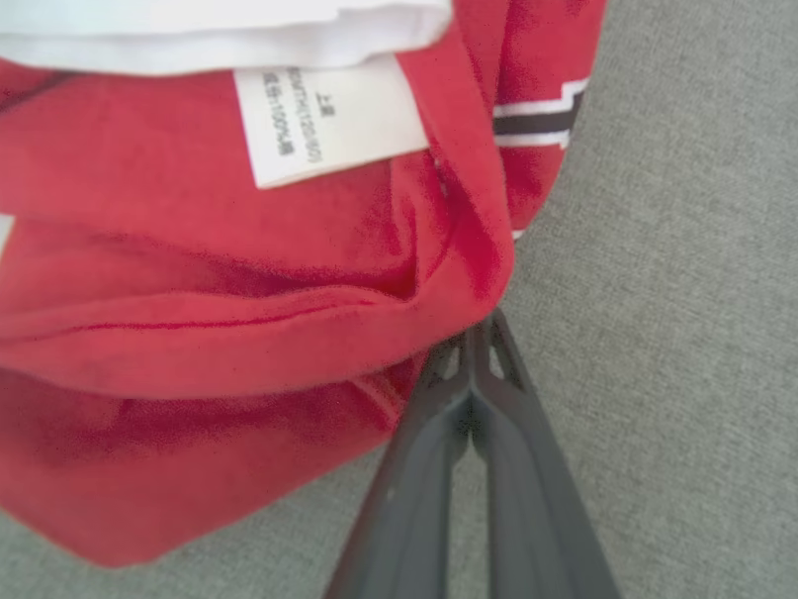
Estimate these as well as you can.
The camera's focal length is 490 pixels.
With the camera unmoved, the horizontal direction the garment seen at (230,319) must move in to be centred is right.
In camera directions, the rectangular white care label seen at (329,116) must be moved to the garment seen at (230,319) by 0.014 m left, 0.036 m down and 0.009 m back.
